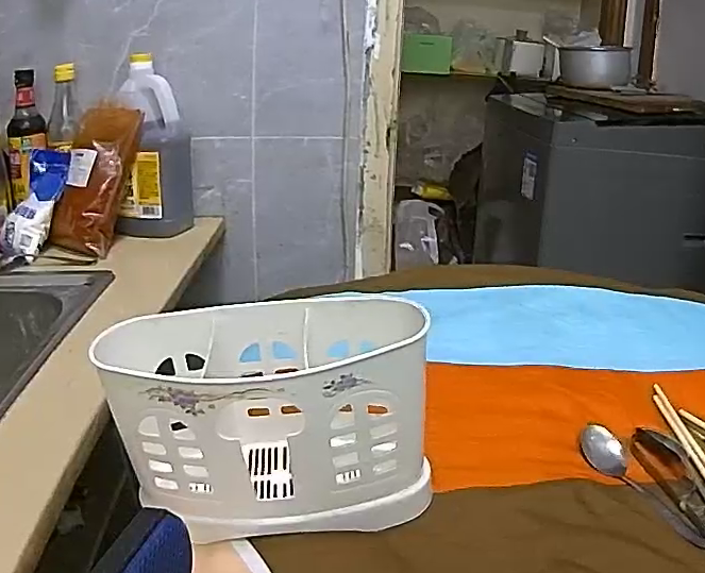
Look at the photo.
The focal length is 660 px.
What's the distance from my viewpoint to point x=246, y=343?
15.5 in
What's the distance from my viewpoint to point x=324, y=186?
38.1 in
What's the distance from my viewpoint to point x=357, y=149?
37.4 in
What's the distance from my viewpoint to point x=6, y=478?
16.1 in
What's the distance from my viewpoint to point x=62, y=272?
30.6 in
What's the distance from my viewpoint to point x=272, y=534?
14.6 in
